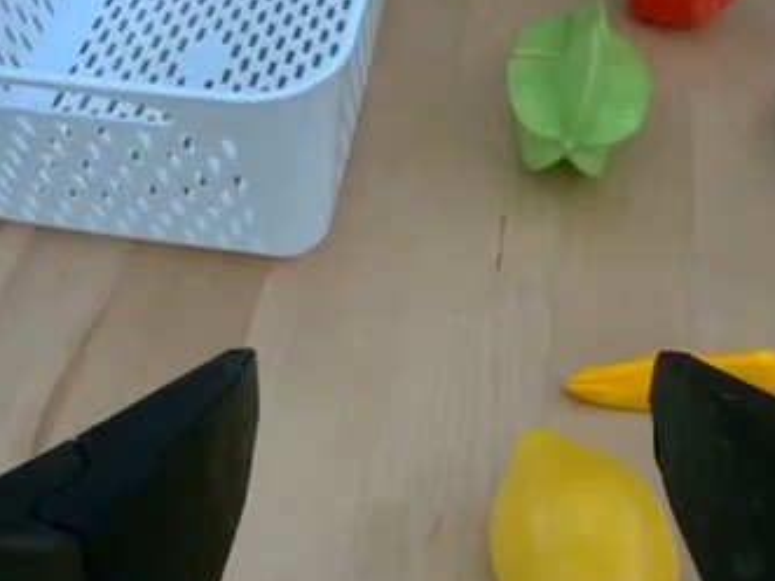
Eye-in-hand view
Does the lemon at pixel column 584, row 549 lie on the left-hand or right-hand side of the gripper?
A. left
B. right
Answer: B
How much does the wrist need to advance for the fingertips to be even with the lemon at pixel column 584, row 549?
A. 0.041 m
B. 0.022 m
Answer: A
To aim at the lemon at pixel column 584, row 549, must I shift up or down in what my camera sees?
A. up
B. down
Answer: B
